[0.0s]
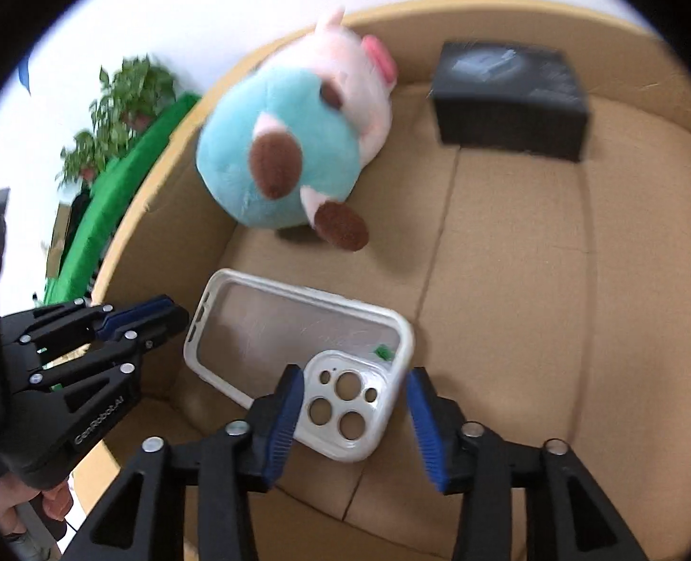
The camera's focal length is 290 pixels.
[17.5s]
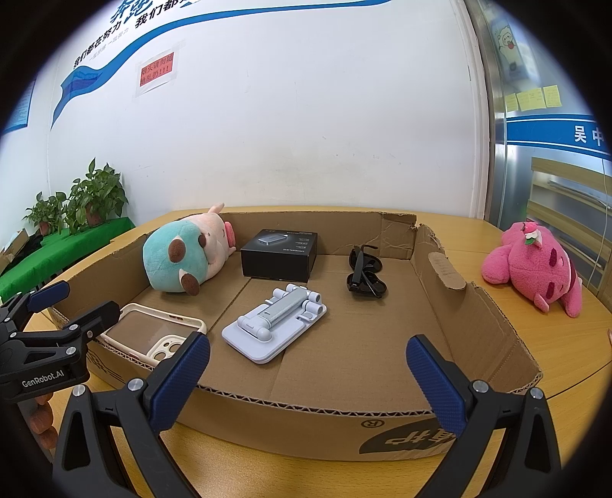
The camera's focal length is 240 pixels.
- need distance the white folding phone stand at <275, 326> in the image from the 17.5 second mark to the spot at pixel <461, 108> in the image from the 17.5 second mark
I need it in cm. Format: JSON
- {"value_cm": 95}
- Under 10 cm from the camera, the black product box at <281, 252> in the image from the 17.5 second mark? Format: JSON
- {"value": false}
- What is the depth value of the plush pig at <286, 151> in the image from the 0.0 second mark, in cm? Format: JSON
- {"value_cm": 11}
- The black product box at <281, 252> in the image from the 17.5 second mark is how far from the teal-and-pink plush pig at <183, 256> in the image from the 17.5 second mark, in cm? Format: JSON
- {"value_cm": 12}
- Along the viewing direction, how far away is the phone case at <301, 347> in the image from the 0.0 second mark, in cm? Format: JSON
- {"value_cm": 17}
